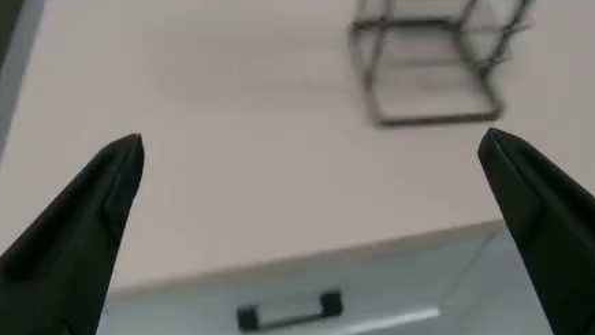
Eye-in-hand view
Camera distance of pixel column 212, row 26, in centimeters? 47.3 cm
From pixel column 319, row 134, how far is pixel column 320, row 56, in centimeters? 10.5 cm
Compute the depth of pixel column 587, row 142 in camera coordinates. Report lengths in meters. 0.389 m
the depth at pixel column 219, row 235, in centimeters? 31.9 cm
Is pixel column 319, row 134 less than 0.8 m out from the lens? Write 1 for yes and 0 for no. 1
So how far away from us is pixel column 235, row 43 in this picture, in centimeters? 45.6 cm
